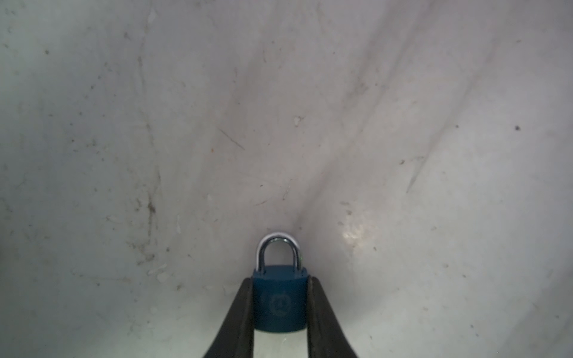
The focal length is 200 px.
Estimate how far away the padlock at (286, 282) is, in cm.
8.5
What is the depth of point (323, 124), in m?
0.090
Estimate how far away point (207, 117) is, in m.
0.092
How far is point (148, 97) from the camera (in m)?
0.092
